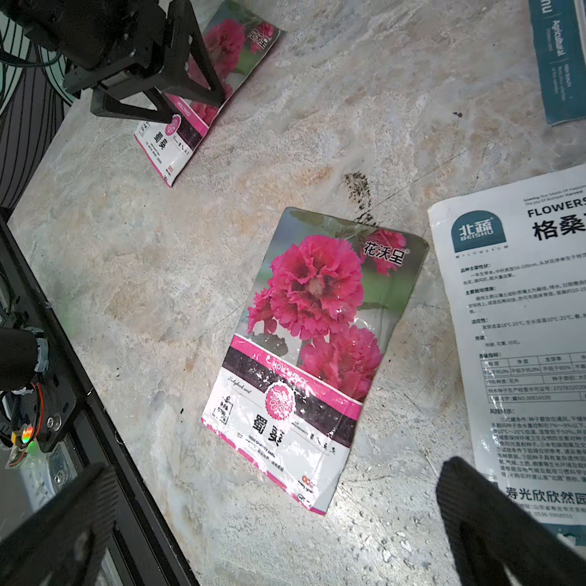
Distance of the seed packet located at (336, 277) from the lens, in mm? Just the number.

231

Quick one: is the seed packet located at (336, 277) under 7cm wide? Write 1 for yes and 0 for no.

0

